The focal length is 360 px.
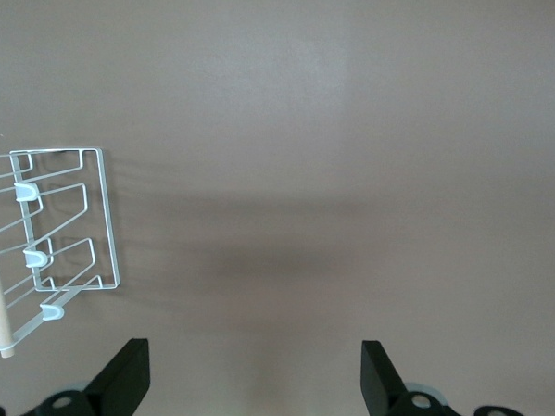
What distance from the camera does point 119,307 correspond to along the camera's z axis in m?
0.598

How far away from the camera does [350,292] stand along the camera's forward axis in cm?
59.9

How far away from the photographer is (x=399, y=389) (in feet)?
0.369

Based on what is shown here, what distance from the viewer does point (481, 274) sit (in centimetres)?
59.6

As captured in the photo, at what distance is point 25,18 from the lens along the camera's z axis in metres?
0.496

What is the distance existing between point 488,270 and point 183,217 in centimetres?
51.0

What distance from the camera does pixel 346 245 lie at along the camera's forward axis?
58.1cm

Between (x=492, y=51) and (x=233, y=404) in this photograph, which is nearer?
(x=492, y=51)

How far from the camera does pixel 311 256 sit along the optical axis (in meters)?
0.584

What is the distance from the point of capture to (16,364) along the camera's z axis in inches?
24.38

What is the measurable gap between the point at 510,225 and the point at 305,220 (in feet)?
1.105

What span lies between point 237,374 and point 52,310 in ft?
1.098

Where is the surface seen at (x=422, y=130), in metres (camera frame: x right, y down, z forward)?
(0.219, -0.118, 0.540)

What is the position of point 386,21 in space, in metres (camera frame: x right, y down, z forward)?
(0.155, -0.263, 0.504)

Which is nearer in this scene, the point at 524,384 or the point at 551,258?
the point at 551,258

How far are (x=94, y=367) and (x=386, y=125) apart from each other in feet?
2.081

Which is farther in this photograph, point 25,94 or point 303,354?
point 303,354
